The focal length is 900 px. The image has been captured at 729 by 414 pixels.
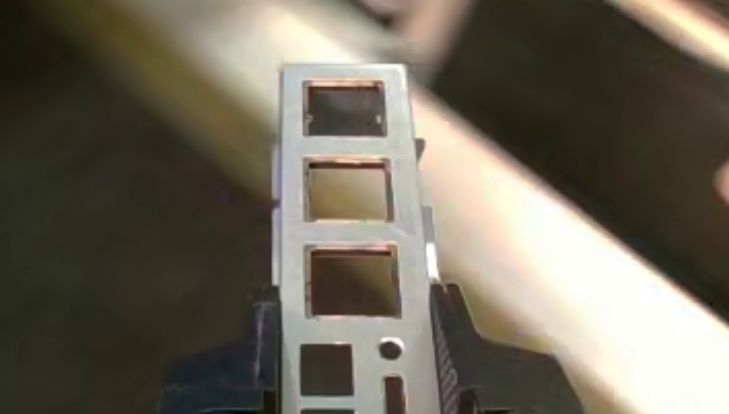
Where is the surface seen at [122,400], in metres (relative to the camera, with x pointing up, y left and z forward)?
(-0.072, 0.091, 0.324)

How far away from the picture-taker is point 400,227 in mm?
174

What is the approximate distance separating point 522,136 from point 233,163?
0.838 metres

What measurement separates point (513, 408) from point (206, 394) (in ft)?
0.143

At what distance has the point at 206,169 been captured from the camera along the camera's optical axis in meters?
0.420

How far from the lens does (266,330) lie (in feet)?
0.477

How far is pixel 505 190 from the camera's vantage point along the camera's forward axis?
532 millimetres

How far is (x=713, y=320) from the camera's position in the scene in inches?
20.96

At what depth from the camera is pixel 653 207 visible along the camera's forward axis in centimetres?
125.7

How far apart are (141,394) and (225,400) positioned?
8.64 inches

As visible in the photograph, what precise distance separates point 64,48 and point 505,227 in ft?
0.823

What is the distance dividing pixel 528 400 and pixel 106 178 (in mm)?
301

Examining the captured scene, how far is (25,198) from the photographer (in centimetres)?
36.6

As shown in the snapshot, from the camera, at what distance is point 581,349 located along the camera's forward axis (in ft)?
1.535

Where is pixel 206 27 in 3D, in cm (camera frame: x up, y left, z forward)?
(9.6, 8.6, 49.4)

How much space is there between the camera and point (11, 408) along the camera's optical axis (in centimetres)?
30.5

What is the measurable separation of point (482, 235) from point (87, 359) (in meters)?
0.240

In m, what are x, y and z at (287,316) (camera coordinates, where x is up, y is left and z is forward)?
(-0.019, 0.014, 0.156)
